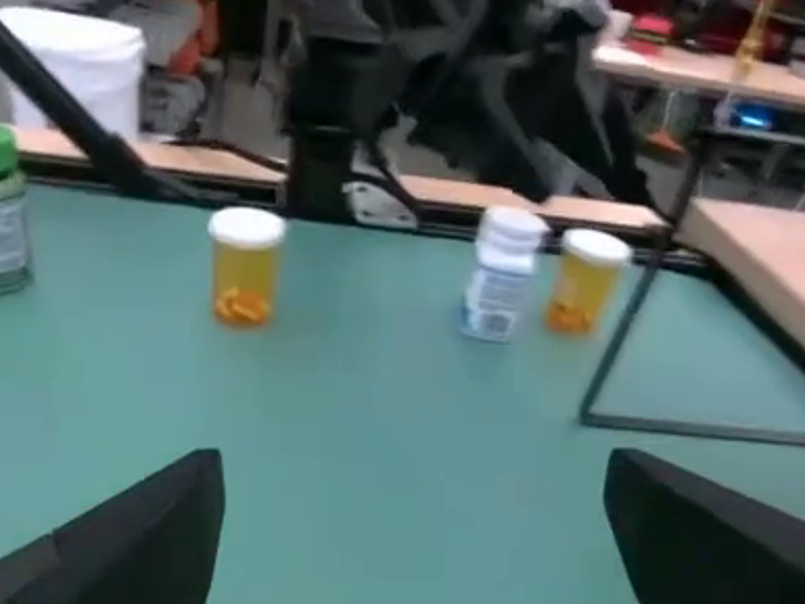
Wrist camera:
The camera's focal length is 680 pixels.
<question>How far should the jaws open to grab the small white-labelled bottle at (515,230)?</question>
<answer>About 0.038 m</answer>
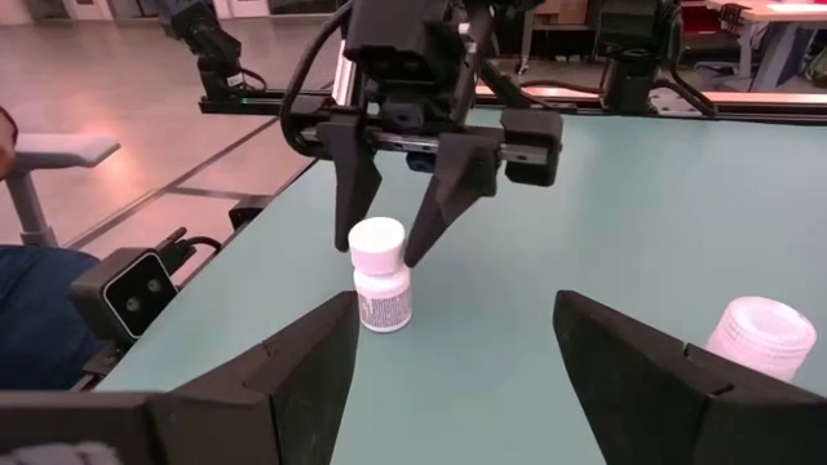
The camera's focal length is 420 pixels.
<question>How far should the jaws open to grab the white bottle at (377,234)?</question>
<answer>About 0.033 m</answer>
